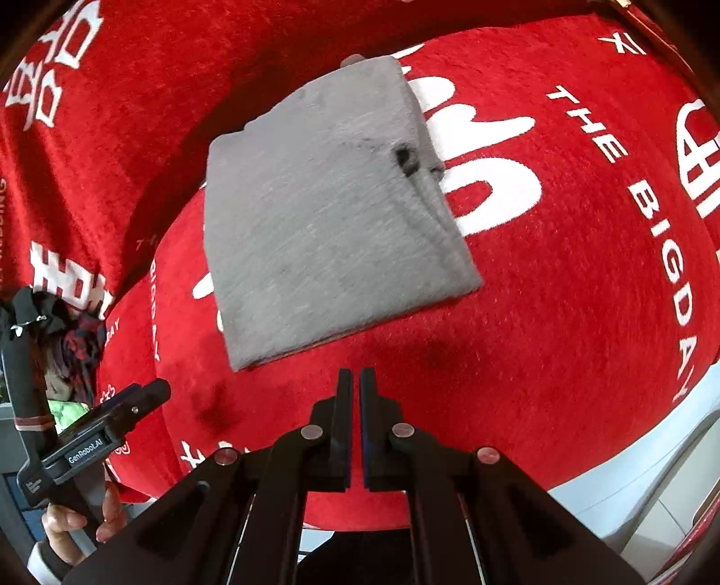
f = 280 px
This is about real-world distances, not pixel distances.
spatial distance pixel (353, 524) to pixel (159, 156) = 48.4 cm
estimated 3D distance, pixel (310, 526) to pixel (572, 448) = 27.0 cm
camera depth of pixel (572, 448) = 13.8 cm
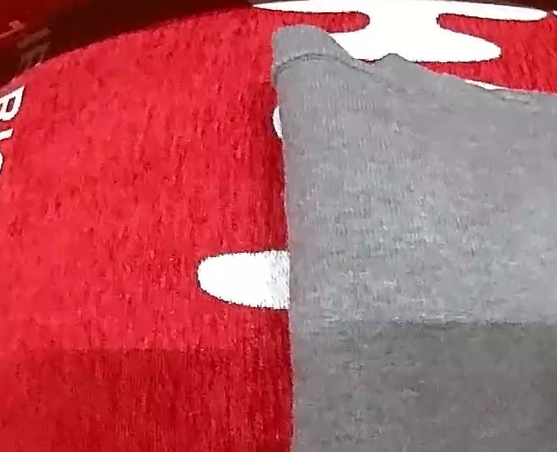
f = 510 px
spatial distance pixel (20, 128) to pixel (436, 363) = 28.3 cm
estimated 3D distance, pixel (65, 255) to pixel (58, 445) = 9.4 cm
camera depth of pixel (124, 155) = 26.1 cm
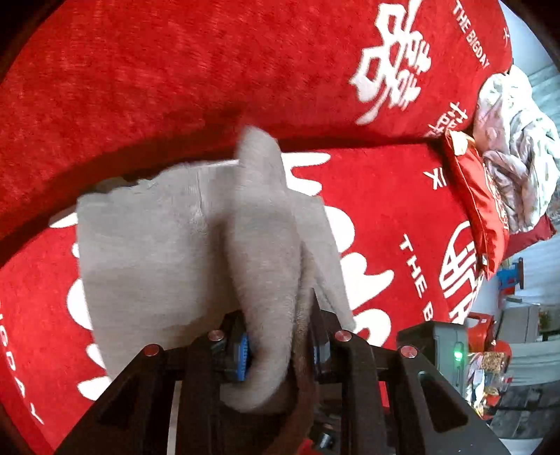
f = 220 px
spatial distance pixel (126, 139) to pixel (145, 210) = 6.7 cm
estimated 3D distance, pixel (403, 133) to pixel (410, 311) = 30.1 cm
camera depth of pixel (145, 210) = 15.5 cm
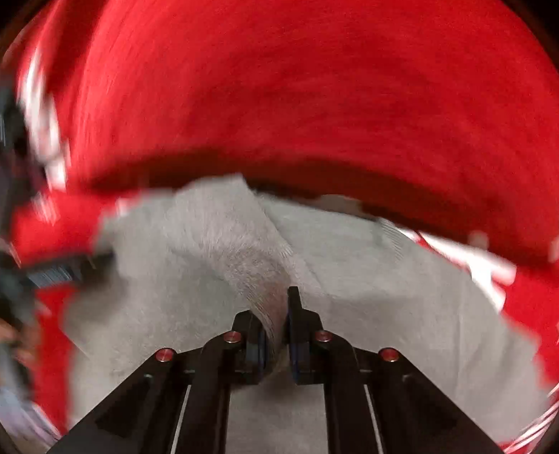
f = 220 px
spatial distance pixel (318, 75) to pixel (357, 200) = 11.9 cm
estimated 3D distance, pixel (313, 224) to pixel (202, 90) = 14.0 cm
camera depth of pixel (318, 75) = 10.2 cm
